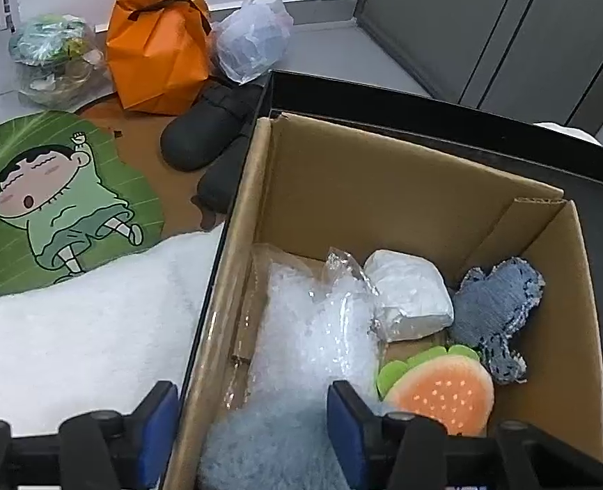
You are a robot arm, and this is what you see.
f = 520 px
> what depth is the surface at <216, 186> at
Seen from the camera, the surface at <216, 186> lies at a depth of 0.892 m.
> For this image, is the camera closer to the orange-and-green round sponge @ <442, 393> or not, when compared with the surface at <8, 198>? (Y/N)
Y
> Compute the depth of the brown cardboard box @ <407, 195> in camera coordinates.
Relative to the camera, the brown cardboard box @ <407, 195> sits at a depth of 0.248 m.
> How far away does the surface at <464, 16> sit from the point where this was shot?
The range from the camera to the surface at <464, 16> is 1.108 m.
